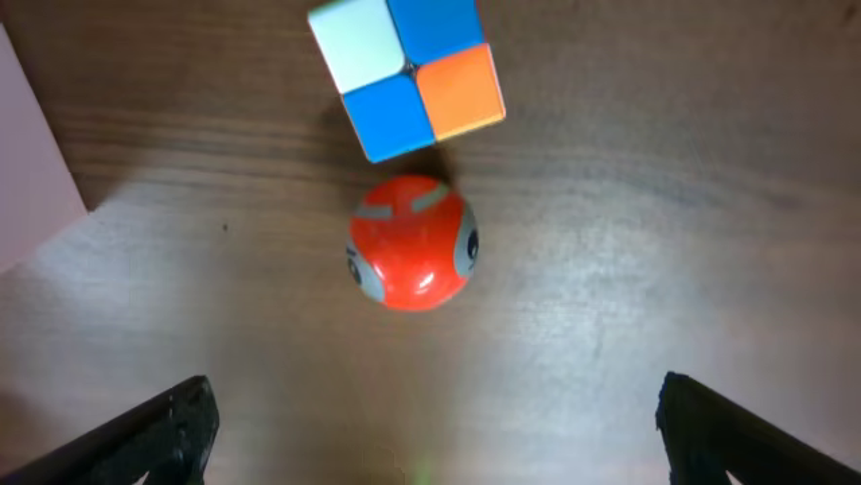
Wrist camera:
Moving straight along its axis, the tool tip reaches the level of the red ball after 8.4cm.
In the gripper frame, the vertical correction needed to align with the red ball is 0.5cm up.
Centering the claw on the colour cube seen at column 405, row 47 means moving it 0.7cm left and 6.9cm up.
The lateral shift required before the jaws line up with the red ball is 0.5cm left.
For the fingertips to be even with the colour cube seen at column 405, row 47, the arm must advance 7.5cm.
